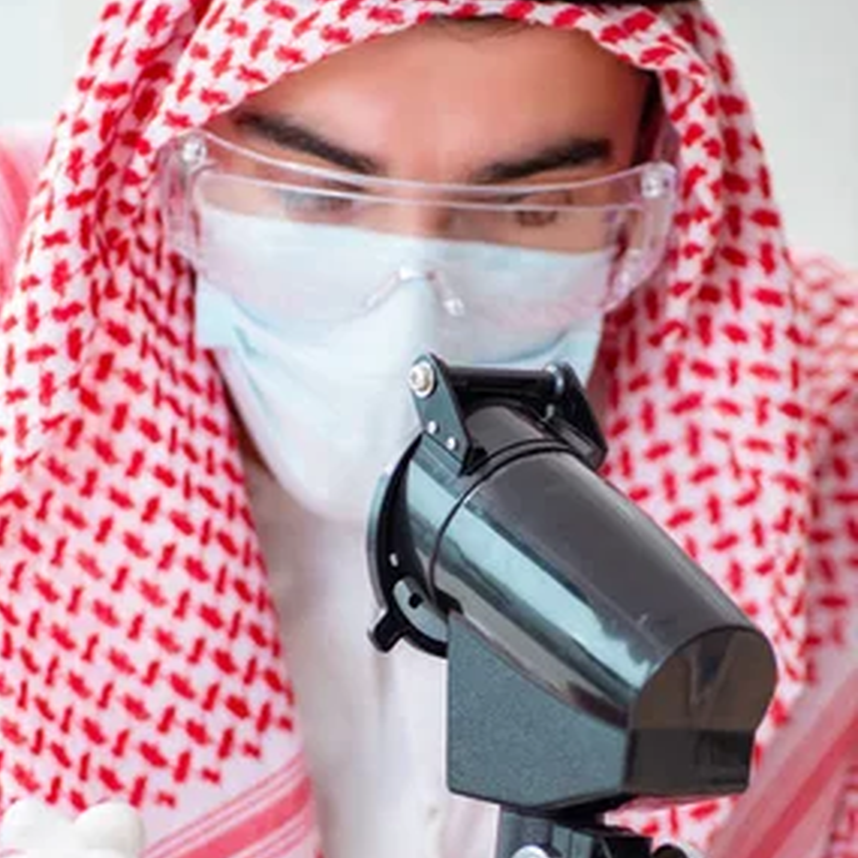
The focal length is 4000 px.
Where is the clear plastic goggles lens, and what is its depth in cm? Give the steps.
Position in the image: (407, 239)
Opposite edges: (167, 221), (660, 257)
Size in pixels = sqrt((660 - 167)^2 + (257 - 221)^2) = 494 px
True size ≈ 16.5 cm
Distance = focal length * true size / size in pixels = 4000 * 16.5 / 494 = 133.6 cm
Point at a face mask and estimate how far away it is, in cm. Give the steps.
Position in the image: (371, 356)
Opposite edges: (245, 419), (609, 266)
Size in pixels = sqrt((609 - 245)^2 + (419 - 266)^2) = 395 px
True size ≈ 13.3 cm
Distance = focal length * true size / size in pixels = 4000 * 13.3 / 395 = 134.7 cm
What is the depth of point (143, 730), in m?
1.368
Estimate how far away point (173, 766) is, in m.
1.371
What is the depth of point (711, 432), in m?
1.384
